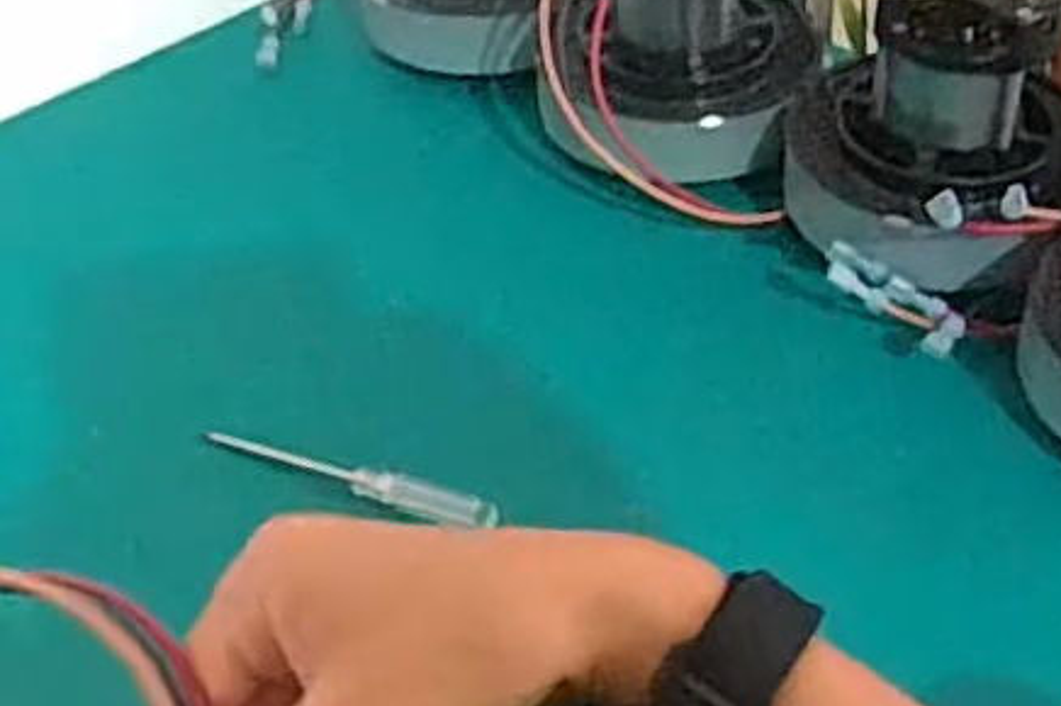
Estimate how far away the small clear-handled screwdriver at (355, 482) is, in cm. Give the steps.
Edges: (206, 433), (496, 525)
Actual size across the line of sight ≈ 10.6 cm
Size in pixels = √((496 − 206)² + (525 − 433)²) = 304 px
Focal length ≈ 1370 px
Distance = focal length × actual size / size in pixels = 1370 × 10.6 / 304 = 47.8 cm
